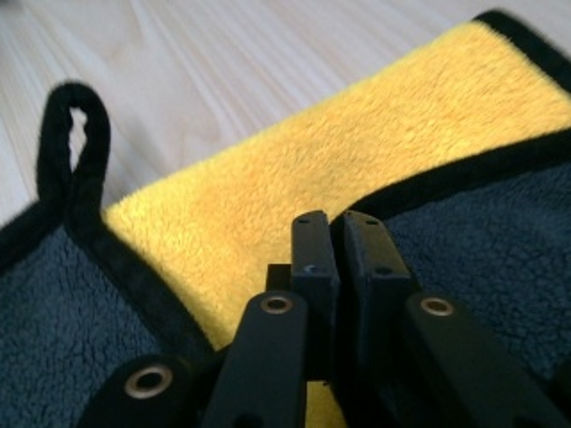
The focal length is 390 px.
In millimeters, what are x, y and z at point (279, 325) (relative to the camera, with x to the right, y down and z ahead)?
(-1, 19, 65)

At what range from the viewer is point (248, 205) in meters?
0.12

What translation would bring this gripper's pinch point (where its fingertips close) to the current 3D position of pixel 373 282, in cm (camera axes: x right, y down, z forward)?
(0.5, 0.6, -4.0)

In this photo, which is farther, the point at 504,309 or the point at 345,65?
the point at 345,65

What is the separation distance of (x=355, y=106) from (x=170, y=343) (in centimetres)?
9.6

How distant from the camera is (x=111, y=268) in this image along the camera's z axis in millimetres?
94

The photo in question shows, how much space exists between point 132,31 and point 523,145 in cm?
17.8

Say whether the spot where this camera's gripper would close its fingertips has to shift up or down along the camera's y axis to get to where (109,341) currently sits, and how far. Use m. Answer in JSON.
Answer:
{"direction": "down", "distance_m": 0.022}

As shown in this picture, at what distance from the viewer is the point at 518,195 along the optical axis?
102 millimetres

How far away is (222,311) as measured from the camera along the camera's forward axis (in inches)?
3.71

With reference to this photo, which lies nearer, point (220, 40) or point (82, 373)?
point (82, 373)

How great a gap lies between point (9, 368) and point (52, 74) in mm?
140

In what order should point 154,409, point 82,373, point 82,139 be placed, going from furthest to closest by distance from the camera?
point 82,139 > point 82,373 > point 154,409

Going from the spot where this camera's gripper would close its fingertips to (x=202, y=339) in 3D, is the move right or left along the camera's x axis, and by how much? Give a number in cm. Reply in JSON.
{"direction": "left", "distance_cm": 3.0}

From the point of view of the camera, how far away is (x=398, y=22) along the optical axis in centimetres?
18.4

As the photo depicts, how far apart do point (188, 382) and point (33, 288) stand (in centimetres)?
6.2

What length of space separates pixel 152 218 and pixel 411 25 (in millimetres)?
149

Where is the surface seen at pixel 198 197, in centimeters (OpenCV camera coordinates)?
(-2.7, -0.5, 12.4)

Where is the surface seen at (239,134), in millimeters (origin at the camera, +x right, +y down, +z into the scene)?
(-18, -31, 153)

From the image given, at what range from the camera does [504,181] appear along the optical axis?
0.11 m

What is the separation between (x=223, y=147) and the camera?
15.0 centimetres

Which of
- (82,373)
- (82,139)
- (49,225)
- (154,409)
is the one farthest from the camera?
(82,139)

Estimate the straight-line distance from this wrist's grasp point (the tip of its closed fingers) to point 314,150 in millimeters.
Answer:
33

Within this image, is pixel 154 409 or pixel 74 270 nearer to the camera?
pixel 154 409

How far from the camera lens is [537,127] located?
0.11m

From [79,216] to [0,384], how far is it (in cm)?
4.2

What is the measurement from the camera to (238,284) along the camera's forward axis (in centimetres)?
11.0
